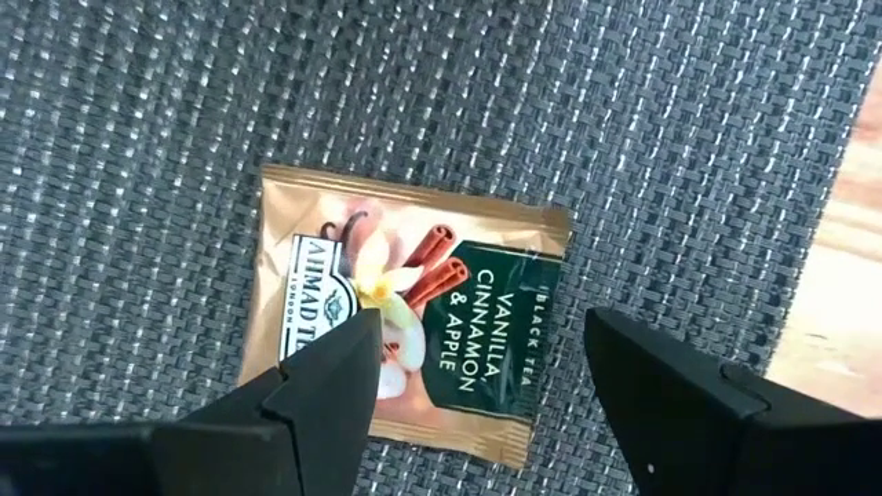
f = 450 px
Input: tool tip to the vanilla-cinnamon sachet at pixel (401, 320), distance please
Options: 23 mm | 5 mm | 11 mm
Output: 23 mm
